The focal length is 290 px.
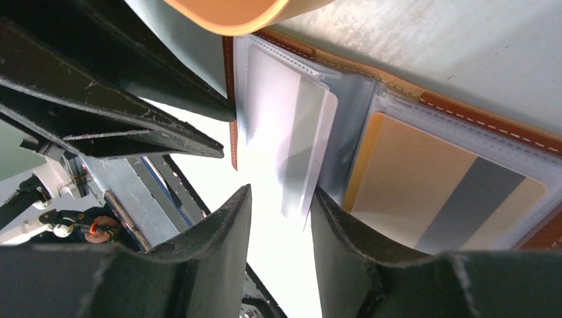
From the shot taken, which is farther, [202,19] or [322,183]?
[322,183]

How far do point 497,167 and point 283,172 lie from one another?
9.6 cm

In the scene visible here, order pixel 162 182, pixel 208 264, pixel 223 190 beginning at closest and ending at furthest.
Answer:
pixel 208 264 → pixel 223 190 → pixel 162 182

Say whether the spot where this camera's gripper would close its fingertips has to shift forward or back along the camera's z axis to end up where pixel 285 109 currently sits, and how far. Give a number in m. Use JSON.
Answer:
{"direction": "back", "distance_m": 0.018}

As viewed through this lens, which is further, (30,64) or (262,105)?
(262,105)

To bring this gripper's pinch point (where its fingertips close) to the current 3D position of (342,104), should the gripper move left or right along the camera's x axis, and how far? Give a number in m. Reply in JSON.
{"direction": "right", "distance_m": 0.024}

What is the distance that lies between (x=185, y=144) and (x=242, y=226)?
0.063m

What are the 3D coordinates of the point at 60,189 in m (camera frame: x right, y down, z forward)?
(-0.705, 0.097, 0.894)

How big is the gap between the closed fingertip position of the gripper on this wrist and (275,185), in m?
0.020

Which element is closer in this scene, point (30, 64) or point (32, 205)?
point (30, 64)

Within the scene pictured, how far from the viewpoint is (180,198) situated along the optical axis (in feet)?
1.070

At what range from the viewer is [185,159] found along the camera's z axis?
0.267 meters

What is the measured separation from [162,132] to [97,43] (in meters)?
0.053

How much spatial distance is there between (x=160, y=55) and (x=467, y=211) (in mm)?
148

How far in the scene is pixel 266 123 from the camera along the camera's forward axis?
0.147 m

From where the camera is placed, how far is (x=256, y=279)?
0.987ft

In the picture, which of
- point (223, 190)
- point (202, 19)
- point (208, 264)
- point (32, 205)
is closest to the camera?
point (208, 264)

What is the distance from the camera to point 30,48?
10.5 cm

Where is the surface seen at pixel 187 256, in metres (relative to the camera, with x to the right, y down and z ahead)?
(-0.021, 0.022, 0.064)

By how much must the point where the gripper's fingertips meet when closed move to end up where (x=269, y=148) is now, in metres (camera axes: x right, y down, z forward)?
(-0.006, -0.023, 0.005)

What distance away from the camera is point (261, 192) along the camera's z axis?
0.617 feet

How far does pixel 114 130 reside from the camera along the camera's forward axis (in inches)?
5.67

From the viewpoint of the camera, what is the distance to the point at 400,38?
3.68 inches

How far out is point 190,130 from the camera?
0.144m

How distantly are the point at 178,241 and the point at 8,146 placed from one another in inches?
77.41

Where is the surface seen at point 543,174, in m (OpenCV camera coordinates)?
(0.076, 0.004, 0.082)

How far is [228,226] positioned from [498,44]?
9.4 cm
